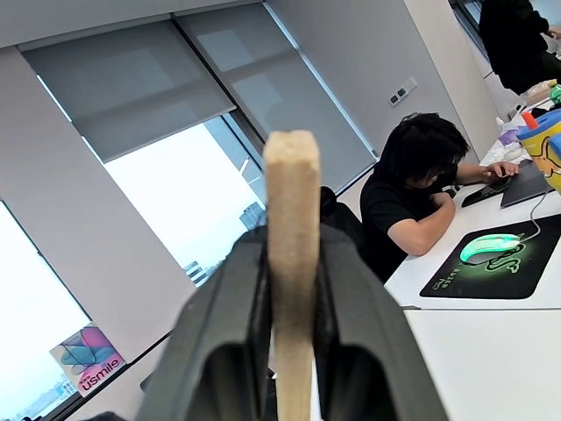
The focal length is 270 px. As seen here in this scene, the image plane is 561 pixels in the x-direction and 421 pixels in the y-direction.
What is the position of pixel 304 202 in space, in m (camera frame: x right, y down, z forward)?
(0.005, -0.005, 0.064)

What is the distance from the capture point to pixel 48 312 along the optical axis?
142.8 cm

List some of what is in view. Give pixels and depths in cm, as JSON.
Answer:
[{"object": "leg", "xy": [292, 263], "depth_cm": 7.1}]

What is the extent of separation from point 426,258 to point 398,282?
4.69 inches

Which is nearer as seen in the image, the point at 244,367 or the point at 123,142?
the point at 244,367

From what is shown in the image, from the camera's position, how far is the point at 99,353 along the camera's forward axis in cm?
139.8

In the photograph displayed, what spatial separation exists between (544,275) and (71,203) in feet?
6.327

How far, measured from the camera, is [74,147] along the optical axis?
60.03 inches

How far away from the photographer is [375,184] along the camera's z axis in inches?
40.72

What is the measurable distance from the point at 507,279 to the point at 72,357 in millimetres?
1844

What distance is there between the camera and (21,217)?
1370mm

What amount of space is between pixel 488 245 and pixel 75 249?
1.791 meters

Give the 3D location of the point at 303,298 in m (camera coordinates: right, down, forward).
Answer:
(0.005, 0.021, 0.075)

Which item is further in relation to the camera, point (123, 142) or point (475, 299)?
point (123, 142)

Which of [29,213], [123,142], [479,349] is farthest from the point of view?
[123,142]

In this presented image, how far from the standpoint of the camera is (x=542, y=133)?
502 millimetres

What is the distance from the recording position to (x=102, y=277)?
1.452 metres

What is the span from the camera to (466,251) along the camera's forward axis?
64.5cm
